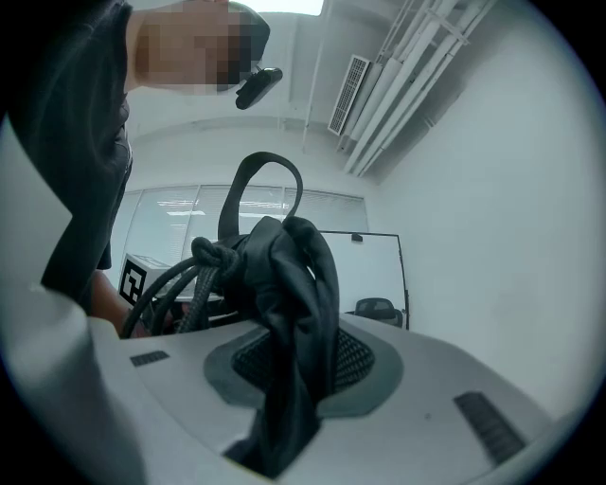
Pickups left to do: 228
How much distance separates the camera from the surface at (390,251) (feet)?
4.4 ft or so.
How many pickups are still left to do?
228 pickups
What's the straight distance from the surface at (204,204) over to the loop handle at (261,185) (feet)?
roughly 2.5 ft
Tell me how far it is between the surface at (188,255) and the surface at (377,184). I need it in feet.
About 9.0 ft, straight-line.
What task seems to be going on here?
Handling a dark drawstring bag
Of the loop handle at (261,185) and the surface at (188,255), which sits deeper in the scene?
The loop handle at (261,185) is farther.
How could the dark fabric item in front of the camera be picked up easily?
Grab it by the strap loop sticking up at the top and lift gently.
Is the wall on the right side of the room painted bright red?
No, the wall on the right is a plain pale colour.
